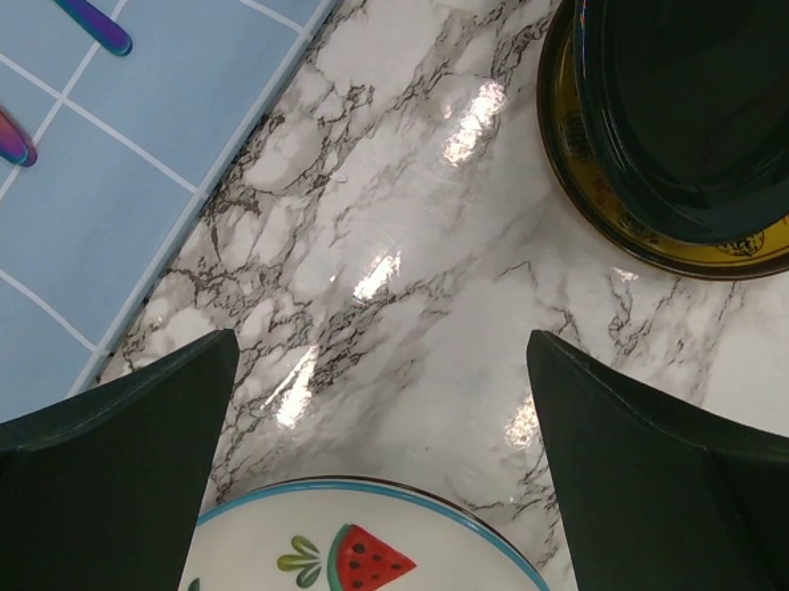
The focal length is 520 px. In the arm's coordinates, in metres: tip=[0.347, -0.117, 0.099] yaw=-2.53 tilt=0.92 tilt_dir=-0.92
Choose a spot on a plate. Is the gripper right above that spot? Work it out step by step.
Plate: at (321, 534)
Where the gripper would land: (399, 328)
Error right in the image ≈ -0.032 m
Error up in the image ≈ -0.084 m
Image right, in the arm's axes = (cos(yaw), sin(yaw)) = (cos(-2.53), sin(-2.53)) = (-0.819, -0.574)
Image up, in the arm's axes = (-sin(yaw), cos(yaw)) = (0.574, -0.819)
Move = error right * image right + error up * image up = -0.032 * (-0.819, -0.574) + (-0.084) * (0.574, -0.819) = (-0.022, 0.087) m
New position = tip + move = (0.347, -0.117) + (-0.022, 0.087) = (0.325, -0.030) m
Distance to move = sqrt((-0.022)^2 + 0.087^2) = 0.090 m
Lined up (within 0.02 m)? 0.090 >= 0.02, so no
